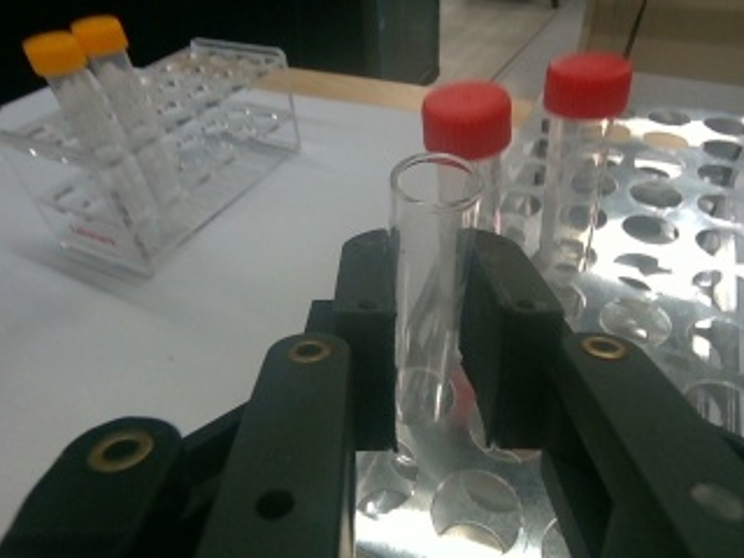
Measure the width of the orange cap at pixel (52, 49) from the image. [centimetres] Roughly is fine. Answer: 2 centimetres
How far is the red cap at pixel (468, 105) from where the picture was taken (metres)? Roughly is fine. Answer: Roughly 0.12 metres from the viewpoint.
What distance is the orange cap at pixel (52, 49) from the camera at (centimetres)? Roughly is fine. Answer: I'd estimate 21 centimetres.
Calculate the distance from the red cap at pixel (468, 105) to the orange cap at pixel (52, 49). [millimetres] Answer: 195 millimetres or so.
